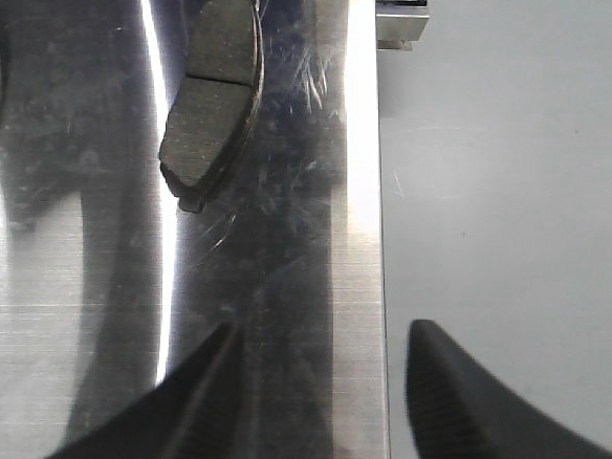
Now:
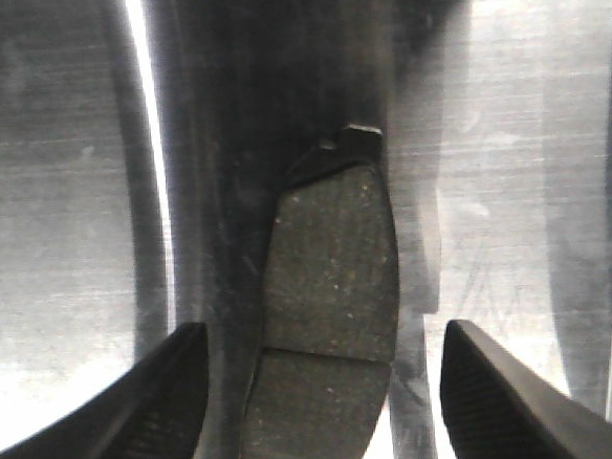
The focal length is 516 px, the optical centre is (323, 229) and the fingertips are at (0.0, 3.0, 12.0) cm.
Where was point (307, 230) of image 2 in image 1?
[214, 16]
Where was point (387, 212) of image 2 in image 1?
[252, 8]
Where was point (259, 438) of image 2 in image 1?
[173, 123]
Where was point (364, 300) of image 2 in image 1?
[237, 48]
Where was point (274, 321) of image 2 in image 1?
[191, 59]
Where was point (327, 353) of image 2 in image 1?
[217, 76]
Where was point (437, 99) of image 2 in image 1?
out of view
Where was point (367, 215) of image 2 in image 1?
[242, 9]
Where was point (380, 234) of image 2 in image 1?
[248, 18]
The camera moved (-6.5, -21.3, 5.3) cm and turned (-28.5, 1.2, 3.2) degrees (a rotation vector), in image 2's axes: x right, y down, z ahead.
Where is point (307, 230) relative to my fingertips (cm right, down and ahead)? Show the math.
Same point in image 1: (214, 16)
Lens distortion: small
Corrected for the turn = (214, 16) rotated by (28.5, -1.2, -3.2) degrees = (122, -398)
Disparity in y = -398 − 230 = -628 px
Pixels from centre = -398 − 229 = -627 px
Depth = (focal length × move down − pixels from centre × move ahead) / disparity = (516 × (-21.3) − (-627) × 5.3) / (-628) = (-10990.8 − (-3323.1)) / (-628) = -7667.7 / (-628) = 12.2 cm
Right of the camera = (x − centre x) × depth / focal length = (307 − 323) × 12.2 / 516 = -0.4 cm
Down from the camera = (y − centre y) × depth / focal length = (230 − 229) × 12.2 / 516 = 0.0 cm
From the fingertips = (right, down, depth) − fingertips = (-0.4, 0.0, 12.2) − (0.0, 3.0, 12.0) = (-0.4, -3.0, 0.2) cm
Between the fingers? no
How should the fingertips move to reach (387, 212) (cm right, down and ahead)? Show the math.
Same point in image 1: (252, 8)
Lens distortion: small
Corrected for the turn = (252, 8) rotated by (28.5, -1.2, -3.2) degrees = (176, -418)
Disparity in y = -418 − 212 = -630 px
Pixels from centre = -418 − 229 = -647 px
Depth = (focal length × move down − pixels from centre × move ahead) / disparity = (516 × (-21.3) − (-647) × 5.3) / (-630) = (-10990.8 − (-3429.1)) / (-630) = -7561.7 / (-630) = 12.0 cm
Right of the camera = (x − centre x) × depth / focal length = (387 − 323) × 12.0 / 516 = 1.5 cm
Down from the camera = (y − centre y) × depth / focal length = (212 − 229) × 12.0 / 516 = -0.4 cm
From the fingertips = (right, down, depth) − fingertips = (1.5, -0.4, 12.0) − (0.0, 3.0, 12.0) = (1.5, -3.4, 0.0) cm
Between the fingers? no
